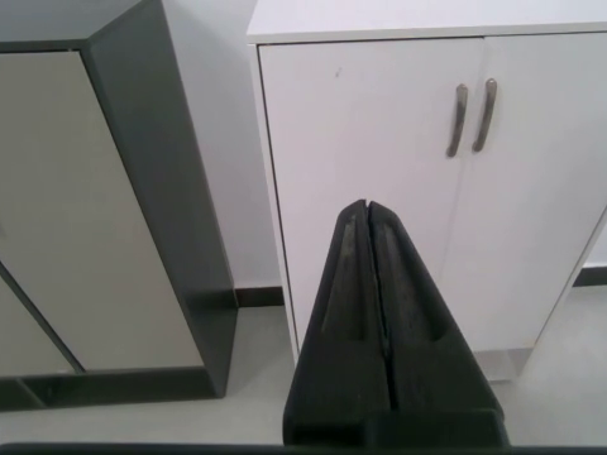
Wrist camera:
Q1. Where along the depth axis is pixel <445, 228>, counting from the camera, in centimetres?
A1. 57.6 cm

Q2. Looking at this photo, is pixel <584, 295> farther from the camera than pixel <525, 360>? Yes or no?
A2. Yes

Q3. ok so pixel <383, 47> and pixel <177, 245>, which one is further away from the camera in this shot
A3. Pixel <177, 245>

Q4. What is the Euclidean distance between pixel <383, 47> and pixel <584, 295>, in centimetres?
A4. 90.2 cm

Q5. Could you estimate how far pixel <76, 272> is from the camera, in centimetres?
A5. 62.9 cm

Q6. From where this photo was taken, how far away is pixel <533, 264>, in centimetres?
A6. 62.4 cm

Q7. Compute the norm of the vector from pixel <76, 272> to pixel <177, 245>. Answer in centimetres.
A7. 14.5 cm

